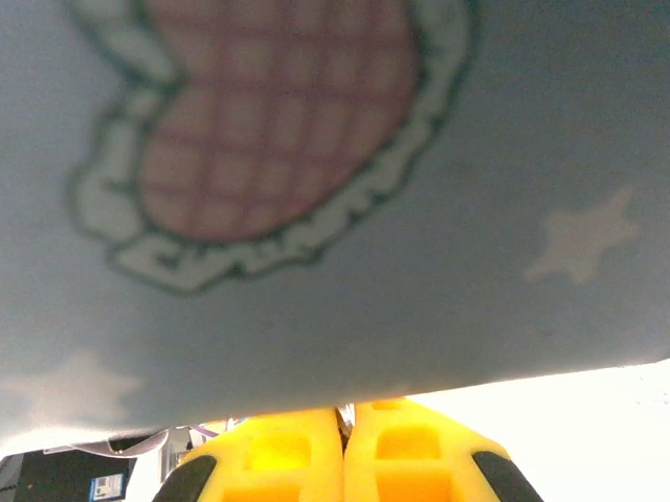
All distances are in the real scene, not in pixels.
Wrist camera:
What's the distance between pixel column 494, row 468 and pixel column 442, row 433? Use a full sentence. -> Going straight from pixel column 494, row 468 to pixel column 442, row 433 covers 1.1 cm.
What's the distance between pixel column 503, row 462 and pixel column 378, row 445? Use a full sentence. -> Going straight from pixel column 503, row 462 to pixel column 378, row 445 covers 2.0 cm.
What's the distance between pixel column 402, row 402 and pixel column 400, row 445? Use a full sentence. -> Going straight from pixel column 402, row 402 to pixel column 400, row 445 covers 0.9 cm.
What is the depth value of pixel column 402, row 402? Use a full sentence. -> The range from the camera to pixel column 402, row 402 is 8.0 cm.
Could you estimate how far pixel column 378, row 445 is from the camera? Use a full sentence. -> Pixel column 378, row 445 sits 7.0 cm from the camera.
What's the camera depth reading for pixel column 494, row 468? Use a full sentence. -> Relative to the camera, pixel column 494, row 468 sits at a depth of 5.9 cm.
